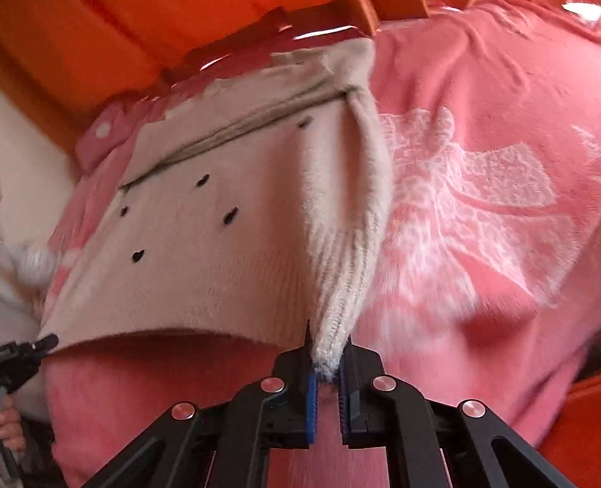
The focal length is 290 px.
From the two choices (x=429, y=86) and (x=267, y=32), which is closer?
(x=429, y=86)

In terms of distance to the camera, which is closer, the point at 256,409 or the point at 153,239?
the point at 256,409

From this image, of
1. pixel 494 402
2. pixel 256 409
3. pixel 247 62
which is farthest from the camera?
pixel 247 62

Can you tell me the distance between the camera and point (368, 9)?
1.339 ft

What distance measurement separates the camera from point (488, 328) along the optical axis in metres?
0.16

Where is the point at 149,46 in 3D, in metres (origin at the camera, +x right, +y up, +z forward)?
(-0.414, 0.521, 0.551)

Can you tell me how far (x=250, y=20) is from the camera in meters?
0.54

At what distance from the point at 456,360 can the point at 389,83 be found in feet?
1.15

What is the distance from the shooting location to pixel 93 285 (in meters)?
0.35

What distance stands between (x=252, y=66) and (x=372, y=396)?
0.64 metres

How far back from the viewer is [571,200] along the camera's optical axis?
6.82 inches

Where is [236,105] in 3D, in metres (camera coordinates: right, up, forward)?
(-0.098, 0.205, 0.386)

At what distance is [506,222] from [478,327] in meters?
0.10

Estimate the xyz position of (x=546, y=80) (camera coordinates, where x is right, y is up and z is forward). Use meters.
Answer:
(0.347, 0.247, 0.250)

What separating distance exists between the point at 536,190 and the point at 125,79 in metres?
0.93

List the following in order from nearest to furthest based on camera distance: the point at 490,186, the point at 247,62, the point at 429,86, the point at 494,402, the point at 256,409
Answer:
the point at 256,409, the point at 494,402, the point at 490,186, the point at 429,86, the point at 247,62

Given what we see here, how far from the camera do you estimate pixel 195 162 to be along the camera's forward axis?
39.3 cm

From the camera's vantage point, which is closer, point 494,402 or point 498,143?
point 494,402

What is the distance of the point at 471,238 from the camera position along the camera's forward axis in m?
0.20

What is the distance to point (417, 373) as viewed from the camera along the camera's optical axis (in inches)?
6.22

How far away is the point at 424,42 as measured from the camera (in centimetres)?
36.6

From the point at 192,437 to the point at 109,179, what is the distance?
0.66 m

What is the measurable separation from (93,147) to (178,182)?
54.5 centimetres
